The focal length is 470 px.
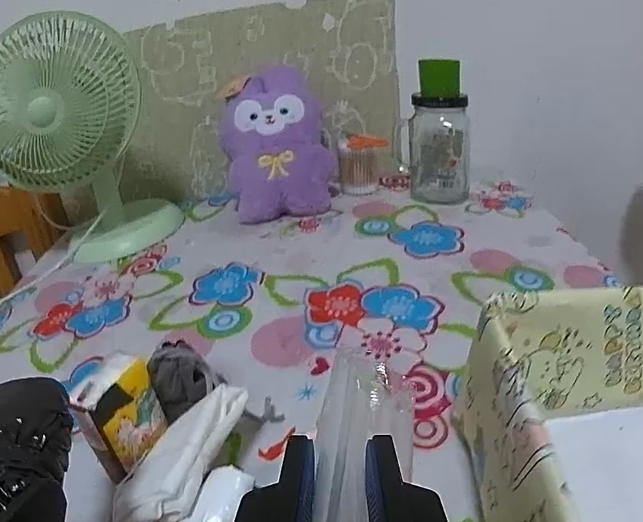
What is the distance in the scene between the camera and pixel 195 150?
2.283 feet

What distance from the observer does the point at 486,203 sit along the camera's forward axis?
59.4cm

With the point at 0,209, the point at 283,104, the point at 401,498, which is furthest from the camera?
the point at 0,209

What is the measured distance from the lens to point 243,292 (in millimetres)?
447

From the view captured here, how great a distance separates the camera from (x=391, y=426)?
136 millimetres

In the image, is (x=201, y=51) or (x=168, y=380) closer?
(x=168, y=380)

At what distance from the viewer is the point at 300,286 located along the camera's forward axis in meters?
0.443

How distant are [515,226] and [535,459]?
0.433 metres

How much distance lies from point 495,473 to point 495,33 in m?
0.660

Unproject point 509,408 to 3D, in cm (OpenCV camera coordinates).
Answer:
(7.4, 5.6, 16.6)

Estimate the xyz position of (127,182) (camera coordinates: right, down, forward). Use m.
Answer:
(-0.314, -0.135, 0.710)

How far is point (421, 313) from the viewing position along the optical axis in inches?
15.09

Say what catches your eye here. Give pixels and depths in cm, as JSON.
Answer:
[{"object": "white bag roll", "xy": [182, 458], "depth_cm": 20.4}, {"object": "grey cloth", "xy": [182, 382], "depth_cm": 29.0}, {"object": "yellow tissue pack", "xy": [125, 413], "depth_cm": 24.2}]

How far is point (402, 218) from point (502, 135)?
0.283 meters

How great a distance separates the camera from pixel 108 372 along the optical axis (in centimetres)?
23.9

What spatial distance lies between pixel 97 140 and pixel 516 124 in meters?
0.608

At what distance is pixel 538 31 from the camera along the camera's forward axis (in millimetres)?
620

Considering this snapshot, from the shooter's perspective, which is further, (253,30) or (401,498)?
(253,30)
